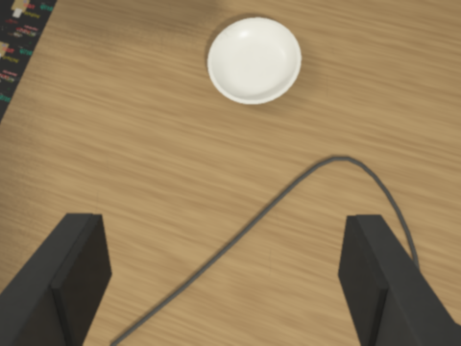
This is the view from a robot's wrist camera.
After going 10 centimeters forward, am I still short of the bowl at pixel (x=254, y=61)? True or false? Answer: True.
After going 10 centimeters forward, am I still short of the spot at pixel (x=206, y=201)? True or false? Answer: True.
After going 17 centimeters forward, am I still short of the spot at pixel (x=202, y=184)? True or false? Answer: True.
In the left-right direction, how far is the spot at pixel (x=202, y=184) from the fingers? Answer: Left: 2.8 centimeters.
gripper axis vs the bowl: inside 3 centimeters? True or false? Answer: True.
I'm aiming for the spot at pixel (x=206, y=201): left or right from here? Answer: Left.
